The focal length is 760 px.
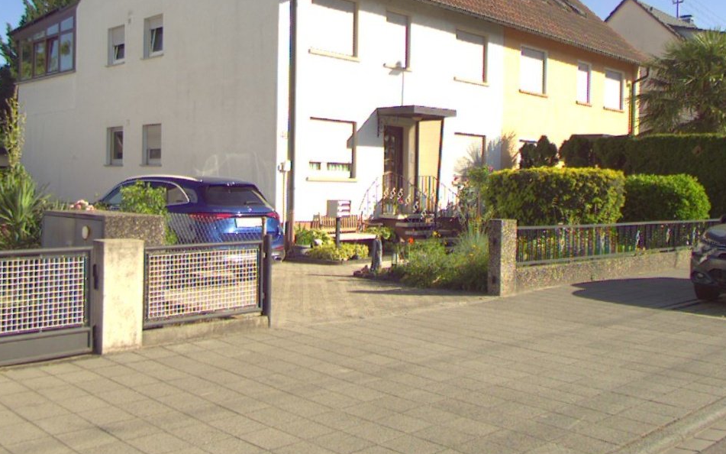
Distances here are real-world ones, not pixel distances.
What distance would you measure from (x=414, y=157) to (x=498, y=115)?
4.10 meters

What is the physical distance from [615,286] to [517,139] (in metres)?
11.7

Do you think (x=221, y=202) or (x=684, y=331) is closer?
(x=684, y=331)

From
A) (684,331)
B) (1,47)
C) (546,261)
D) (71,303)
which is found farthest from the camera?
(1,47)

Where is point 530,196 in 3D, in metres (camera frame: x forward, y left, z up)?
(16.52, -3.40, 0.64)

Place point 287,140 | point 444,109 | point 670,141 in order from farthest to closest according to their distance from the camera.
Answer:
point 670,141 → point 444,109 → point 287,140

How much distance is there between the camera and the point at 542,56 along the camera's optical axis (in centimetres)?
2426

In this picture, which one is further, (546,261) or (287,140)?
(287,140)

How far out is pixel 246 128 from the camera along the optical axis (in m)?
16.5

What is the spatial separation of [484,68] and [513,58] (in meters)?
1.41

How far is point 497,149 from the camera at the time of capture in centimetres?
2233

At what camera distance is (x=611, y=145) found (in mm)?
20978

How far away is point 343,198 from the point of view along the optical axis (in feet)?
56.9

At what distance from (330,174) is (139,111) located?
18.8 feet

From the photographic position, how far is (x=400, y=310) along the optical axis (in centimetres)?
920

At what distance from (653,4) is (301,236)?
30.2 metres

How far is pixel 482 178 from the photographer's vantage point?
70.9ft

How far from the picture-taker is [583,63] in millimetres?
26331

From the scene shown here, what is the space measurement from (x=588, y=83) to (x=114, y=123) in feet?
51.9

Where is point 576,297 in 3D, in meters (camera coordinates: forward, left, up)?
(10.85, -2.81, -0.90)

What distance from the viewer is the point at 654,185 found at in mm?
18003

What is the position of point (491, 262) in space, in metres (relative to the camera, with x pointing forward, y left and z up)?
(11.41, -1.80, -0.49)

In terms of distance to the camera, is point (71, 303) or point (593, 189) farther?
point (593, 189)
